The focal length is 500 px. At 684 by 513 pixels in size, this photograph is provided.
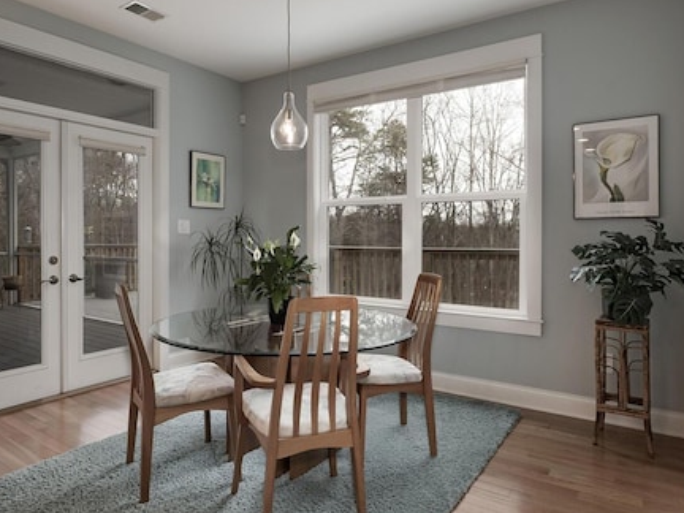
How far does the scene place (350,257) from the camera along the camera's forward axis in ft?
14.6

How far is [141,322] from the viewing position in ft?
13.8

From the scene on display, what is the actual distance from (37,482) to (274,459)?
52.0 inches

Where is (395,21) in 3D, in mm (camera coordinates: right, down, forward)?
(387, -1737, 3600)

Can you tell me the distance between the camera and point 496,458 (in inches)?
110

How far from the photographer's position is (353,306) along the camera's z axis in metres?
2.02

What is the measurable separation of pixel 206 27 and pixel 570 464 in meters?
3.74

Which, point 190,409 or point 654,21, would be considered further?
point 654,21

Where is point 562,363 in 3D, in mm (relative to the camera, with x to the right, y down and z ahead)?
(1465, 705, 3429)

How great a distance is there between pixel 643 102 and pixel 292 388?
2.71m

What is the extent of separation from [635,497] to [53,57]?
438 centimetres

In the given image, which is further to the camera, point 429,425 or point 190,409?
point 429,425

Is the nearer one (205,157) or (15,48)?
(15,48)

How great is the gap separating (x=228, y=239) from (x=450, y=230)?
222 cm

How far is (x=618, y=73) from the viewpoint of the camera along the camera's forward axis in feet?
10.4

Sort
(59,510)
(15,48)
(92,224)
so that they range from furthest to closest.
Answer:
(92,224) > (15,48) > (59,510)

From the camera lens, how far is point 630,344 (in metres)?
3.13

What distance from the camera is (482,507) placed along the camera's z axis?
7.52ft

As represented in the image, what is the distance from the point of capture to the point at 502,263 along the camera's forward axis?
3728 mm

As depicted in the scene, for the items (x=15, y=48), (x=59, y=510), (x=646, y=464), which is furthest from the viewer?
(x=15, y=48)

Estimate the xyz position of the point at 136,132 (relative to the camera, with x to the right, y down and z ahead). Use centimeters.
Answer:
(-173, -105, 405)

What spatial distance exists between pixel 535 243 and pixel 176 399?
8.27 feet

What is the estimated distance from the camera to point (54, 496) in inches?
88.8
